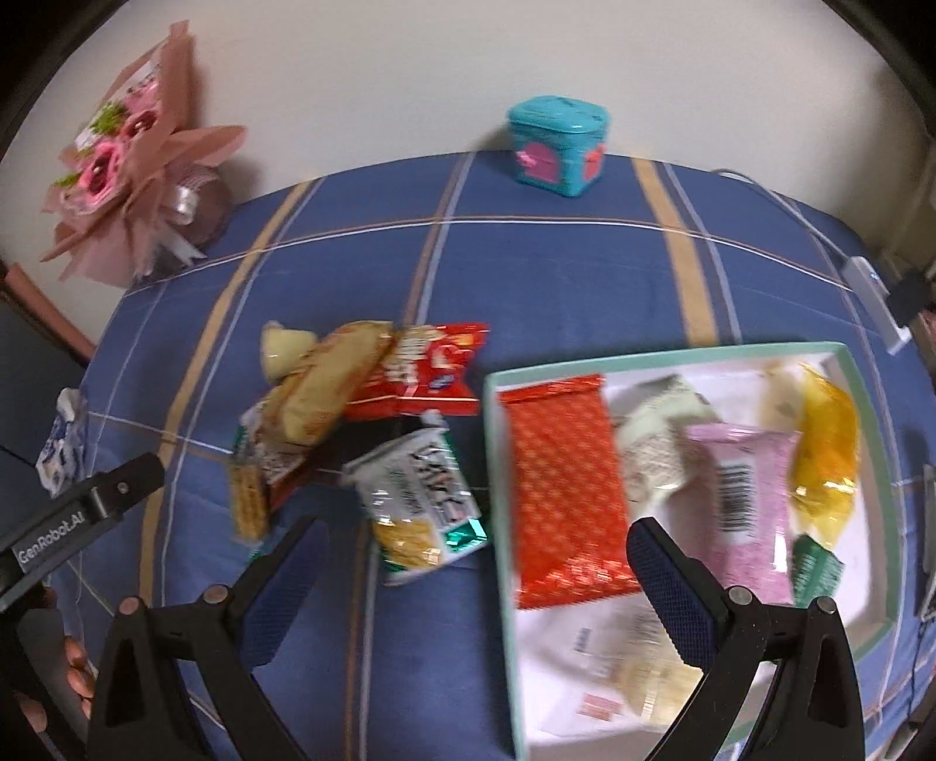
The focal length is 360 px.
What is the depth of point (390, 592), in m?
0.181
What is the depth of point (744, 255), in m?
0.241
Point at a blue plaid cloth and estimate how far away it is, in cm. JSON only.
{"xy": [664, 257], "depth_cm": 24.7}
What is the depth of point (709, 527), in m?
0.146
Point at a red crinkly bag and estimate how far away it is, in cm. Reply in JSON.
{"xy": [417, 376], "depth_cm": 18.3}
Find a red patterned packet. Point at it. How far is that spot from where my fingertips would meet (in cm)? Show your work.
Where the fingertips would meet: at (477, 511), depth ≈ 12.9 cm
Red patterned packet: at (570, 513), depth ≈ 16.6 cm
Ahead = object depth - fingertip depth = 16.6 - 12.9 = 3.7 cm
Right of the fingertips ≈ 4.6 cm
Down from the fingertips ≈ 1.3 cm
Total distance = sqrt(ahead^2 + right^2 + down^2) = sqrt(3.7^2 + 4.6^2 + 1.3^2) = 6.0 cm
